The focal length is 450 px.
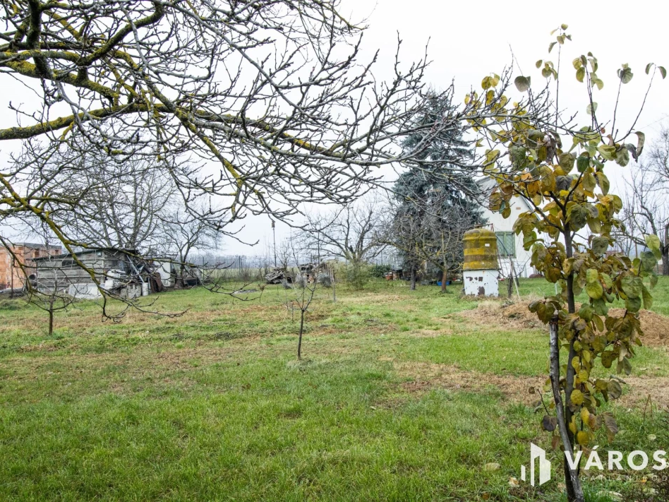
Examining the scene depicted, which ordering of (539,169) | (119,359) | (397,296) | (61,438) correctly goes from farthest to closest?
1. (397,296)
2. (119,359)
3. (61,438)
4. (539,169)

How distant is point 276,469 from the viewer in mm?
3275

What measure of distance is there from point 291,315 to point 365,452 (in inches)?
393

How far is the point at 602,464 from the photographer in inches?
122

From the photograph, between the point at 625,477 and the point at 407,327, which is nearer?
the point at 625,477

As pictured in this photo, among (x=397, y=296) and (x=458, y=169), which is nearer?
(x=458, y=169)

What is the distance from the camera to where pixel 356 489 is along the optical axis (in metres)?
2.98

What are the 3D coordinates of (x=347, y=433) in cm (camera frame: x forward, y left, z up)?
(389, -11, -158)

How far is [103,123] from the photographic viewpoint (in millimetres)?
3488

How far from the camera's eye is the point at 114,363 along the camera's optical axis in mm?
7420

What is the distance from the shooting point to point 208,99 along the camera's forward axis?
10.4 feet

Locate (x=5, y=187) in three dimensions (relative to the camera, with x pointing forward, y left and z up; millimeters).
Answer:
(4148, 3020, 582)

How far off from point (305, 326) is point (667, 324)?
7.27 meters

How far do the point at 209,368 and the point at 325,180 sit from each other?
187 inches

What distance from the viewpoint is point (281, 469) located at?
10.7 ft

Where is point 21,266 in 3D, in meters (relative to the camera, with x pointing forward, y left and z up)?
(4.23, 2.93, -0.15)

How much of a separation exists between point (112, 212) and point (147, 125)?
2.37 m

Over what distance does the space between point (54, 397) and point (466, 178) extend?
5.37m

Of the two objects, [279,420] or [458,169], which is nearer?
[458,169]

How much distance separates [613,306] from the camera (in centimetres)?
1116

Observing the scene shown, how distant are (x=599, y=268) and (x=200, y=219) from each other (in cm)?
254

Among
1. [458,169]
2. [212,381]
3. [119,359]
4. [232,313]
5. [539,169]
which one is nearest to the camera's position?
[539,169]

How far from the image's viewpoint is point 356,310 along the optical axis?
544 inches
